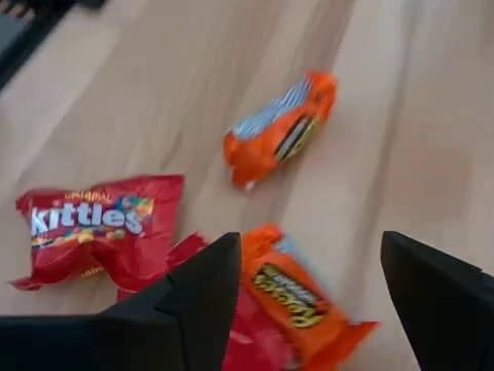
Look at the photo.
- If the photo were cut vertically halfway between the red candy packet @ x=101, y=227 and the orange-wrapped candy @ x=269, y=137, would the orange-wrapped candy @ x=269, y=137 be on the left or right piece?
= right
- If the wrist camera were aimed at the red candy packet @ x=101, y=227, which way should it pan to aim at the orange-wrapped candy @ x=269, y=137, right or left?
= right
